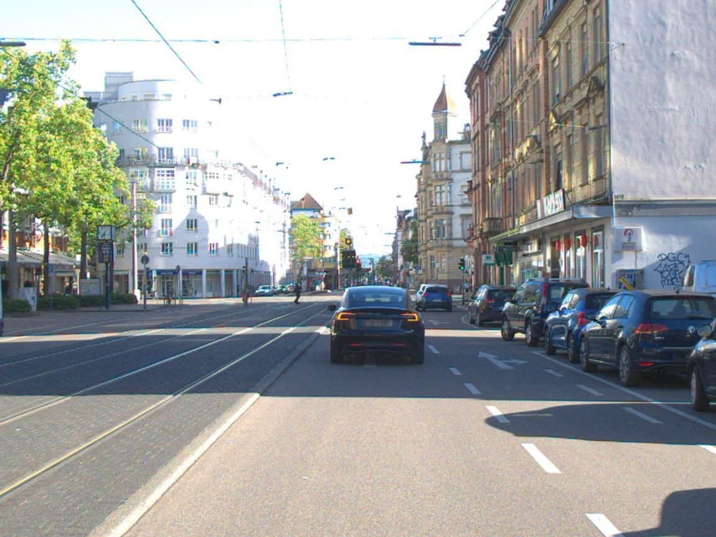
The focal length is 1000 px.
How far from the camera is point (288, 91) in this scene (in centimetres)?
2315

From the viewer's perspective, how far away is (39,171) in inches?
2538

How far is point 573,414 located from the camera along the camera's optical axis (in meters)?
12.4

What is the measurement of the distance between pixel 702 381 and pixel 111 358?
12.2m

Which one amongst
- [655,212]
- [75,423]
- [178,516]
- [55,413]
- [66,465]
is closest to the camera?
[178,516]

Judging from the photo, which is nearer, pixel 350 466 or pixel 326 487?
pixel 326 487

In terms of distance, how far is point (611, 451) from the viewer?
9607mm

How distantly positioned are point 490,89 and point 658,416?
58407 millimetres

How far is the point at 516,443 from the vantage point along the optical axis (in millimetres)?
10133

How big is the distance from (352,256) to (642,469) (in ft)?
182

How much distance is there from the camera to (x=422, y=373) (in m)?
17.5

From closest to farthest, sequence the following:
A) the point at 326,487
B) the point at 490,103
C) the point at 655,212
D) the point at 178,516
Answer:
the point at 178,516 → the point at 326,487 → the point at 655,212 → the point at 490,103

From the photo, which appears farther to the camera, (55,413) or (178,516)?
(55,413)

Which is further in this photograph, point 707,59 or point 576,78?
point 576,78

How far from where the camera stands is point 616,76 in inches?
1356

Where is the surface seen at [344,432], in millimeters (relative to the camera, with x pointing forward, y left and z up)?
(10885, 139, -1701)

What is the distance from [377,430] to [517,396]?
146 inches

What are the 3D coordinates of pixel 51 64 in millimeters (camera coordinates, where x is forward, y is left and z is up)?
(57289, 17224, 10943)

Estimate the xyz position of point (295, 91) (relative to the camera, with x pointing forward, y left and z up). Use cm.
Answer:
(2323, 145, 389)

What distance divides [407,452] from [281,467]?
1345 millimetres

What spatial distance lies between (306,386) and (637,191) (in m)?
22.3

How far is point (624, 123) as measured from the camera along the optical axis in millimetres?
34419

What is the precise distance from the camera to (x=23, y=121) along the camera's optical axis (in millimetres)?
56975
